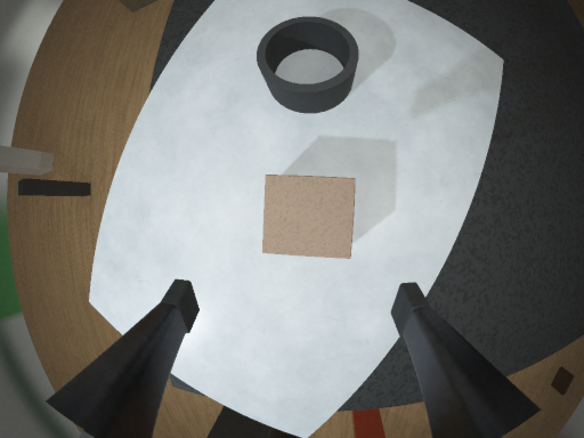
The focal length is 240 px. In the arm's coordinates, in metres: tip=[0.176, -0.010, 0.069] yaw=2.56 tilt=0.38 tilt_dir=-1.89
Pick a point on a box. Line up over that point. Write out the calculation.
Box: at (308, 216)
Going straight down, the gripper lands at: (309, 249)
Gap right in the picture ≈ 0.000 m
Gap up in the picture ≈ 0.035 m
Picture right, in the arm's axes = (cos(yaw), sin(yaw)) = (cos(2.56), sin(2.56)) = (-0.836, 0.549)
Picture up, in the arm's axes = (-sin(yaw), cos(yaw)) = (-0.549, -0.836)
Move = gap right · picture right + gap up · picture up = 0.000 · (-0.836, 0.549) + 0.035 · (-0.549, -0.836) = (-0.019, -0.029) m
New position = tip + move = (0.176, -0.010) + (-0.019, -0.029) = (0.157, -0.039) m
Length of the move = √((-0.019)² + (-0.029)²) = 0.035 m
Lined up already (within 0.02 m)? 0.035 ≥ 0.02, so no
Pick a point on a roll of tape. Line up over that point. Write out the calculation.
Roll of tape: at (302, 40)
Going straight down, the gripper lands at: (309, 249)
Gap right in the picture ≈ -0.006 m
Gap up in the picture ≈ 0.220 m
Picture right, in the arm's axes = (cos(yaw), sin(yaw)) = (cos(2.56), sin(2.56)) = (-0.836, 0.549)
Picture up, in the arm's axes = (-sin(yaw), cos(yaw)) = (-0.549, -0.836)
Move = gap right · picture right + gap up · picture up = -0.006 · (-0.836, 0.549) + 0.220 · (-0.549, -0.836) = (-0.116, -0.187) m
New position = tip + move = (0.176, -0.010) + (-0.116, -0.187) = (0.060, -0.197) m
Length of the move = √((-0.116)² + (-0.187)²) = 0.220 m
Lined up already (within 0.02 m)? 0.220 ≥ 0.02, so no
